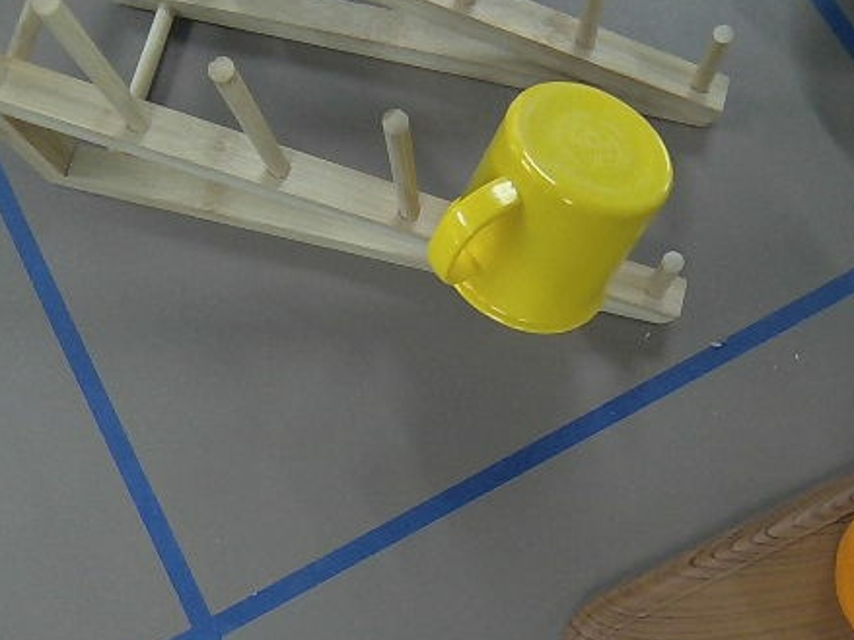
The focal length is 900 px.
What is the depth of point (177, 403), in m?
0.42
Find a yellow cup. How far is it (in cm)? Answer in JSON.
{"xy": [569, 181], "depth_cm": 31.2}
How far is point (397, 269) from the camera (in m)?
0.43
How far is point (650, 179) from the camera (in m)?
0.32
